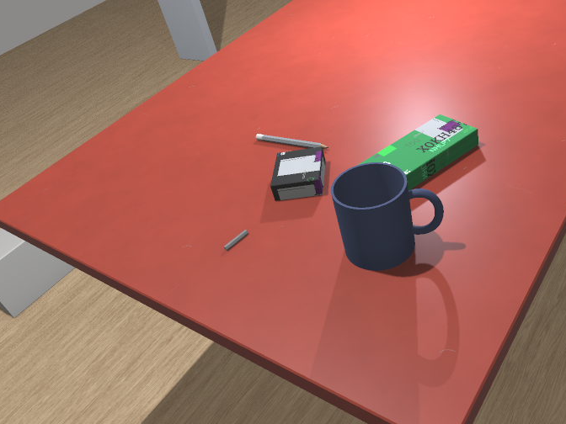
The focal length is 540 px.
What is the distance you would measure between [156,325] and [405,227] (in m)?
1.258

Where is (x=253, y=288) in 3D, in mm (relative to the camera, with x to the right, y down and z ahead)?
(-36, 95, 663)

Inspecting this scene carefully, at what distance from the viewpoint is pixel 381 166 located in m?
0.636

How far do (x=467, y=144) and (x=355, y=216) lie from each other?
0.271 metres

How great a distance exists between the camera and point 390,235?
602 millimetres

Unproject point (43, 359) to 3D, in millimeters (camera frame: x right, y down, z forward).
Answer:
(-753, 465, 1705)

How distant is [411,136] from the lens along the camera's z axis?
0.783m

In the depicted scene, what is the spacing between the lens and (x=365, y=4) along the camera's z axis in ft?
4.363

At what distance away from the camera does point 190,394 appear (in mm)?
1462

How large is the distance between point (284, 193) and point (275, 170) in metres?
0.043

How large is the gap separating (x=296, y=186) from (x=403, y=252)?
0.677 feet

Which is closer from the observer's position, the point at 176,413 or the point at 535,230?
the point at 535,230

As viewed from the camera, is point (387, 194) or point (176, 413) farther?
point (176, 413)

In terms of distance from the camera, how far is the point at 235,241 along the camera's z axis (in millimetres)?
736

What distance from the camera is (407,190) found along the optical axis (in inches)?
23.47

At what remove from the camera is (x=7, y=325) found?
73.91 inches

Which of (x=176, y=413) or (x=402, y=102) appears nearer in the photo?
(x=402, y=102)

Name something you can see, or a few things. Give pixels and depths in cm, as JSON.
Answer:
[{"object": "box", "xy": [429, 148], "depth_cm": 74.9}, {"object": "pencil", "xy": [289, 141], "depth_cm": 89.7}, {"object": "mug", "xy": [381, 225], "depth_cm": 59.0}]
